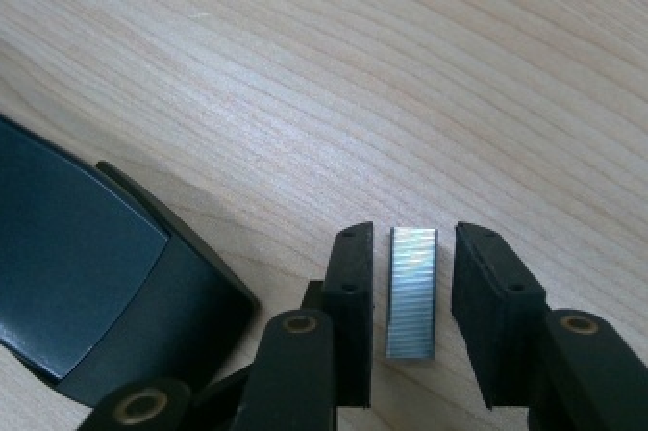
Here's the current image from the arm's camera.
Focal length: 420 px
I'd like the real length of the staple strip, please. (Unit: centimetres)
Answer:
3.5 cm.
